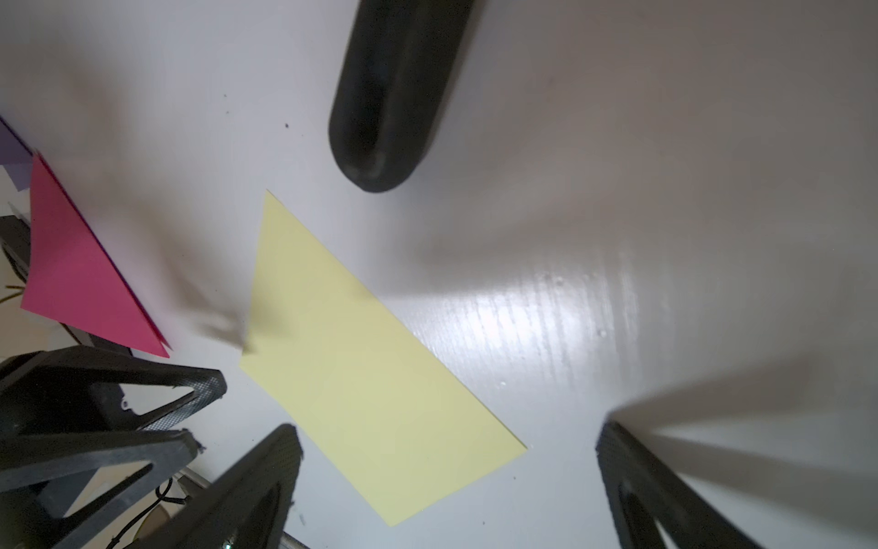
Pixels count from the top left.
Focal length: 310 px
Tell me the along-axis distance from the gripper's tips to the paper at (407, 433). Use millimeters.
Approximately 34mm.
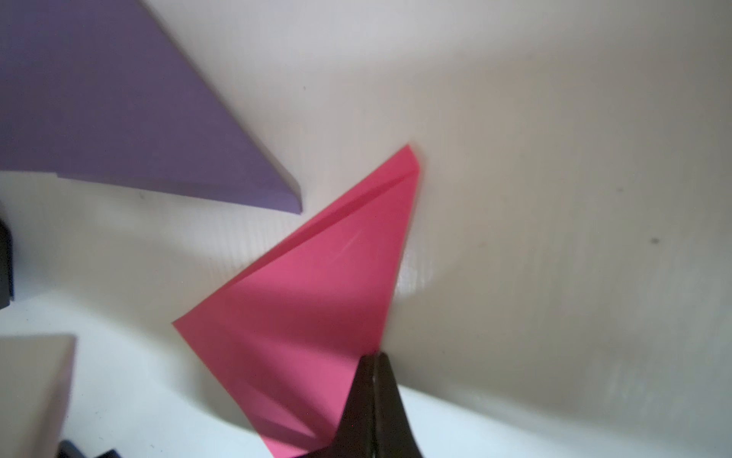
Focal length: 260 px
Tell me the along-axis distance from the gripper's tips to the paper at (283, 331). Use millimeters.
Approximately 14mm.
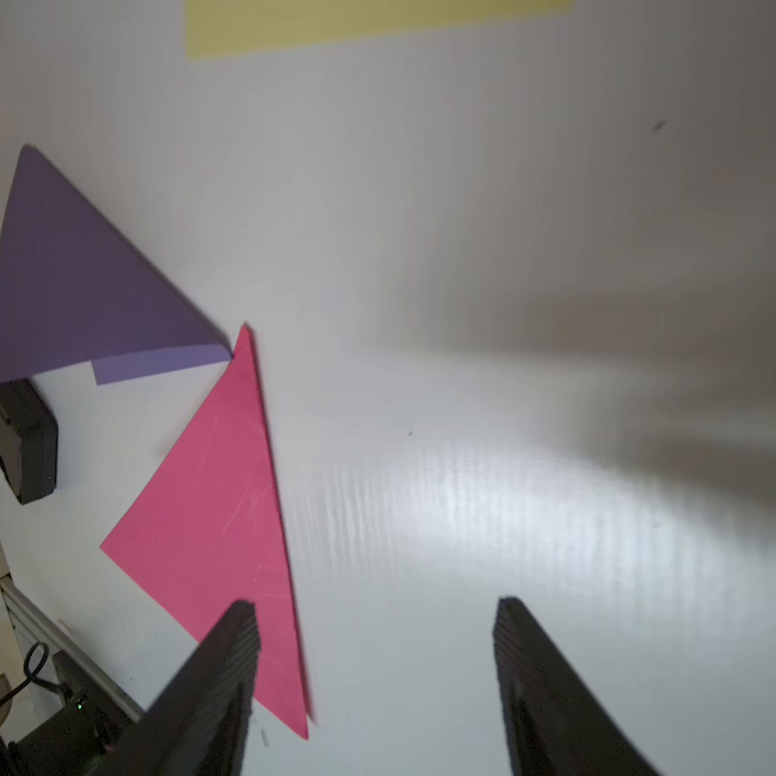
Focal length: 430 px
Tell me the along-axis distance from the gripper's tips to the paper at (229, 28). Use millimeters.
Approximately 118mm.
